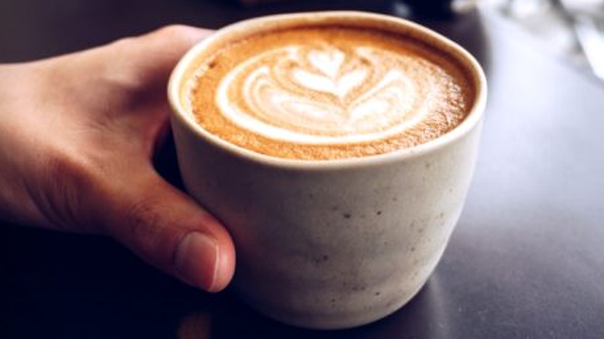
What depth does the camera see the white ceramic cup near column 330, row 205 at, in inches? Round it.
approx. 8 inches

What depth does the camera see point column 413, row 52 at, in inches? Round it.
approx. 11 inches

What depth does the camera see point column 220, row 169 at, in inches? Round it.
approx. 9 inches

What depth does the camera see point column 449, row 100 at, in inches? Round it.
approx. 10 inches

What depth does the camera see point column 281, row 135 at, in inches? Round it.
approx. 10 inches

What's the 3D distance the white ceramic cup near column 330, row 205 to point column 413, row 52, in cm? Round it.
approx. 10 centimeters

